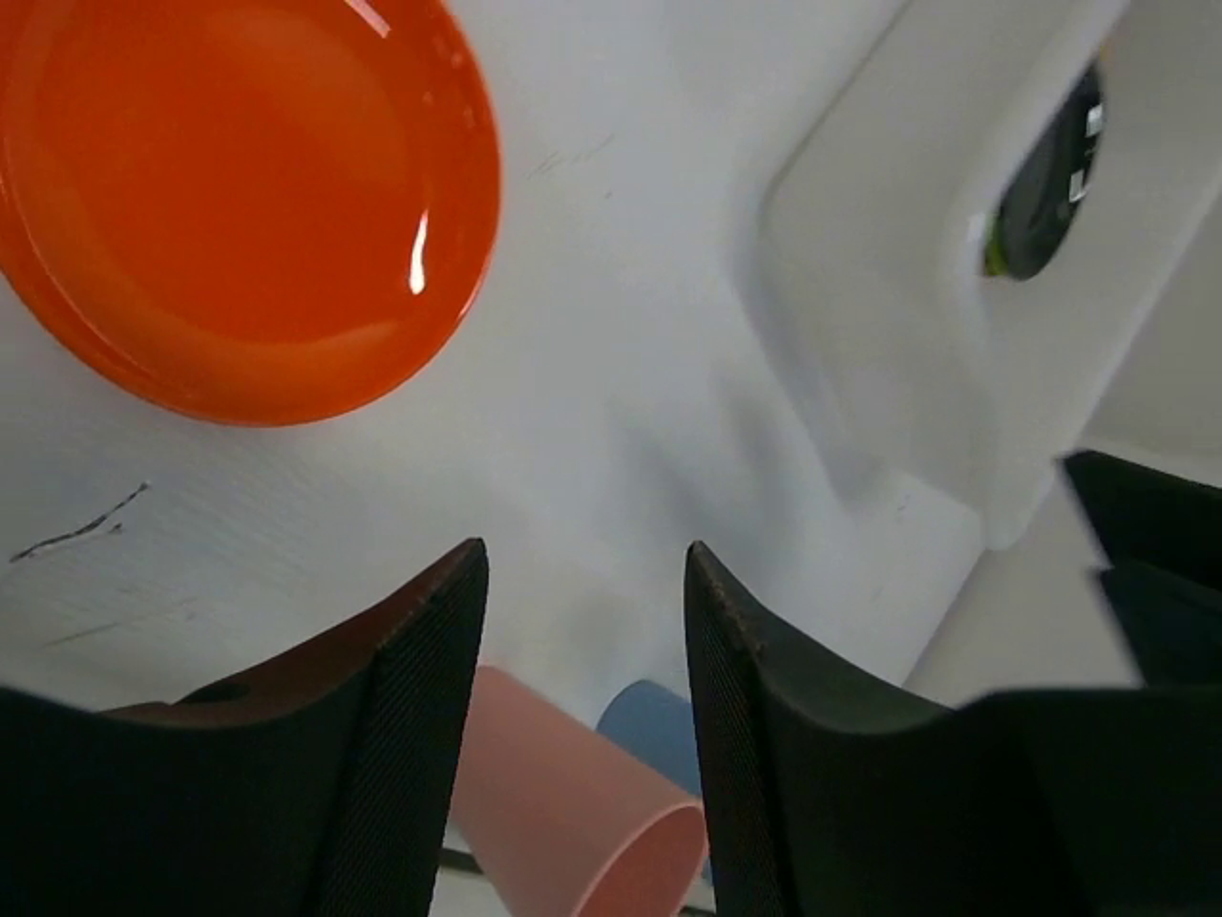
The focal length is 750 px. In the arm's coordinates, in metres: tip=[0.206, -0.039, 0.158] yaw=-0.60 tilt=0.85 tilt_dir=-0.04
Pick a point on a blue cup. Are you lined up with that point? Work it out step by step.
Blue cup: pixel (646, 721)
Where the gripper would land if lowered vertically: (282, 365)
Gap right in the picture ≈ 0.161 m
Gap up in the picture ≈ -0.257 m
Picture right, in the arm's axes = (cos(yaw), sin(yaw)) = (cos(-0.60), sin(-0.60)) = (0.825, -0.565)
Picture up, in the arm's axes = (-sin(yaw), cos(yaw)) = (0.565, 0.825)
Move = gap right * picture right + gap up * picture up = 0.161 * (0.825, -0.565) + (-0.257) * (0.565, 0.825) = (-0.012, -0.303) m
Goal = tip + move = (0.206, -0.039) + (-0.012, -0.303) = (0.194, -0.342) m
Distance to move = sqrt((-0.012)^2 + (-0.303)^2) = 0.303 m
Lined up (within 0.02 m)? 0.303 >= 0.02, so no
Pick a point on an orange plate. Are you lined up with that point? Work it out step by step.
Orange plate: pixel (252, 186)
Where the gripper would land if lowered vertically: (282, 365)
Gap right in the picture ≈ 0.003 m
Gap up in the picture ≈ 0.056 m
Picture right, in the arm's axes = (cos(yaw), sin(yaw)) = (cos(-0.60), sin(-0.60)) = (0.825, -0.565)
Picture up, in the arm's axes = (-sin(yaw), cos(yaw)) = (0.565, 0.825)
Move = gap right * picture right + gap up * picture up = 0.003 * (0.825, -0.565) + 0.056 * (0.565, 0.825) = (0.034, 0.045) m
Goal = tip + move = (0.206, -0.039) + (0.034, 0.045) = (0.240, 0.006) m
Distance to move = sqrt(0.034^2 + 0.045^2) = 0.056 m
Lined up (within 0.02 m)? 0.056 >= 0.02, so no
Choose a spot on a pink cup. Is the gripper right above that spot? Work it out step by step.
Pink cup: pixel (579, 831)
Where the gripper would land if lowered vertically: (282, 365)
Gap right in the picture ≈ 0.039 m
Gap up in the picture ≈ -0.166 m
Picture right, in the arm's axes = (cos(yaw), sin(yaw)) = (cos(-0.60), sin(-0.60)) = (0.825, -0.565)
Picture up, in the arm's axes = (-sin(yaw), cos(yaw)) = (0.565, 0.825)
Move = gap right * picture right + gap up * picture up = 0.039 * (0.825, -0.565) + (-0.166) * (0.565, 0.825) = (-0.062, -0.159) m
Goal = tip + move = (0.206, -0.039) + (-0.062, -0.159) = (0.144, -0.198) m
Distance to move = sqrt((-0.062)^2 + (-0.159)^2) = 0.171 m
Lined up (within 0.02 m)? 0.171 >= 0.02, so no
